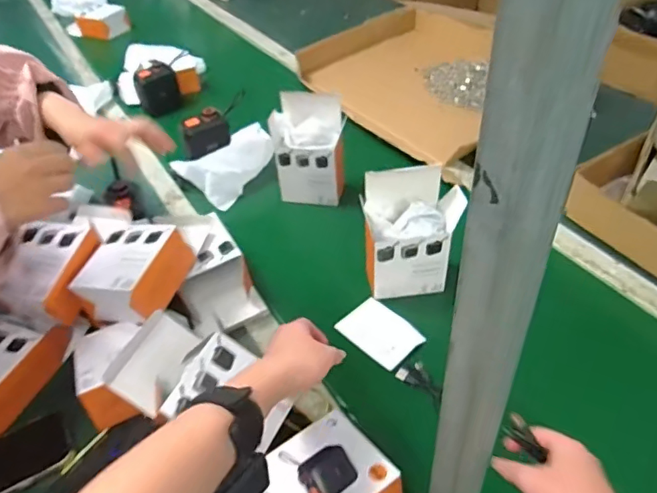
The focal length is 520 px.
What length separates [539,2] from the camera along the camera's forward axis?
13.8cm

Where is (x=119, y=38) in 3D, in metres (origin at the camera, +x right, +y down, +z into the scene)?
(-0.630, -0.626, 1.552)

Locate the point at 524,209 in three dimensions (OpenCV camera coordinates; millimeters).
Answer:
(68, -13, 186)

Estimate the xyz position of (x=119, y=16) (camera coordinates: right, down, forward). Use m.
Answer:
(-0.624, -0.683, 1.536)

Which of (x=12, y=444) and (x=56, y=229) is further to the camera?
(x=56, y=229)

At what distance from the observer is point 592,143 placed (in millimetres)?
1009

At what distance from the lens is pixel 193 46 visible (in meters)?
1.85

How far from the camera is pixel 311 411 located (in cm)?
60.9

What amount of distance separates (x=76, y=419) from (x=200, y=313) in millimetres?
194

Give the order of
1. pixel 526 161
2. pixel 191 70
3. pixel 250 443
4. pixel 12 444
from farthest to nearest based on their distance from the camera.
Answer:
pixel 191 70 → pixel 12 444 → pixel 250 443 → pixel 526 161

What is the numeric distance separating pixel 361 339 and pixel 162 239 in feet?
0.92

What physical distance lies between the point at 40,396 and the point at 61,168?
0.29m

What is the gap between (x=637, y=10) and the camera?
173.7cm

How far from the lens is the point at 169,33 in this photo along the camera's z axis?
6.800 ft

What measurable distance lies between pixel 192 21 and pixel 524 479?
1.78 meters

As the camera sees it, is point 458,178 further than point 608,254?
Yes

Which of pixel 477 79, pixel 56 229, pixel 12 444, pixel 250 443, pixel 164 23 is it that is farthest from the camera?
pixel 164 23

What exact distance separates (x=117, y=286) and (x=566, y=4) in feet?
1.86

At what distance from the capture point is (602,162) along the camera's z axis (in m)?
0.79

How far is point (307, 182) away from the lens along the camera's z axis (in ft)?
2.83

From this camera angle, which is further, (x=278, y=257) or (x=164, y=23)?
(x=164, y=23)

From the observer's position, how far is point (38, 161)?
50.4cm

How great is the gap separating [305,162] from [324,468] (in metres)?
0.49
